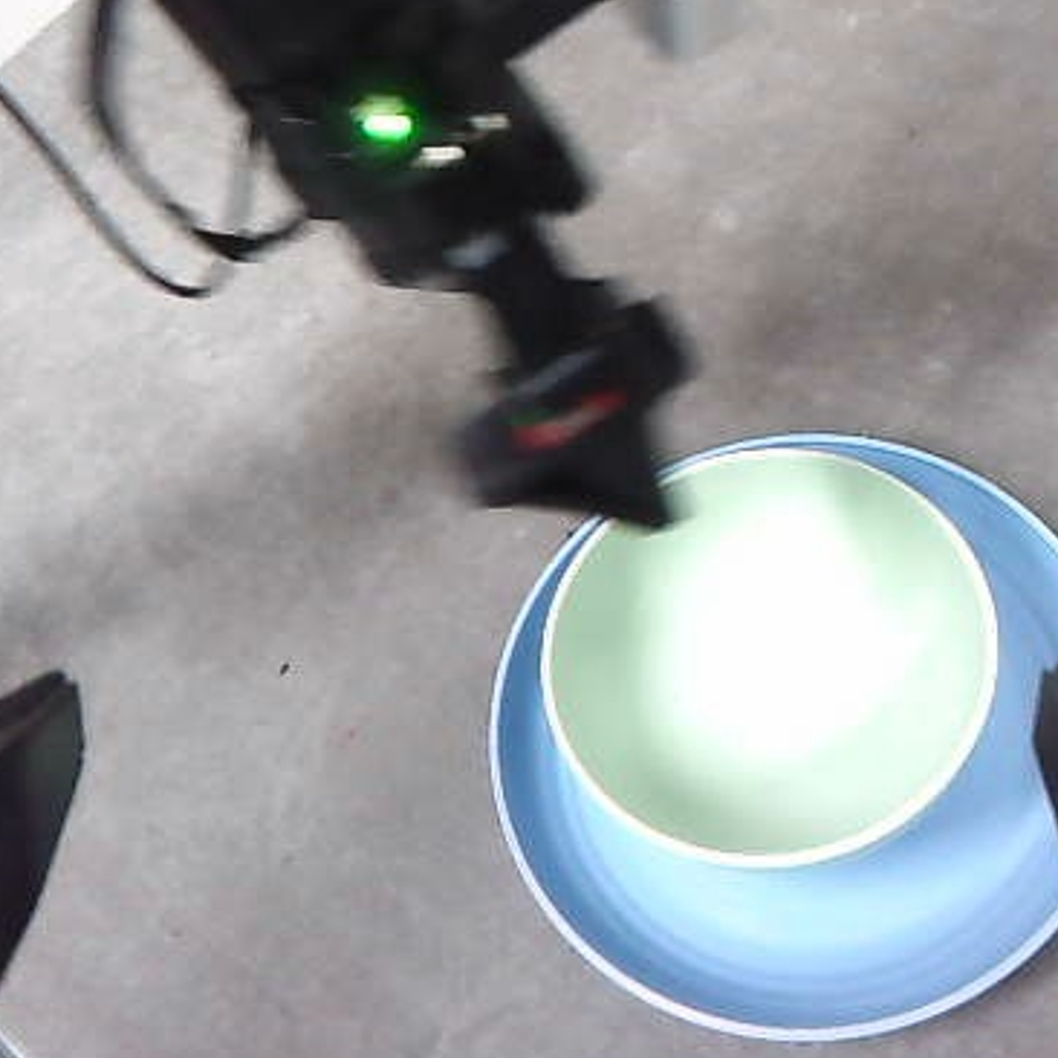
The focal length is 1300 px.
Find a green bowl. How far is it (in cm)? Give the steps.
Location: (770, 669)
Edges: (596, 793), (953, 526)
Apparent span = √((953 − 596)² + (793 − 526)²) = 446 px
True span ≈ 14.1 cm
Distance = focal length × true span ÷ apparent span = 1300 × 14.1 ÷ 446 = 41.1 cm
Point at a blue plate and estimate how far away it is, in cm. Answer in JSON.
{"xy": [865, 943], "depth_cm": 38.5}
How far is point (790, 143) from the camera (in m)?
0.60
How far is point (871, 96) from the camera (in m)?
0.61
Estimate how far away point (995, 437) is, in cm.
47.8
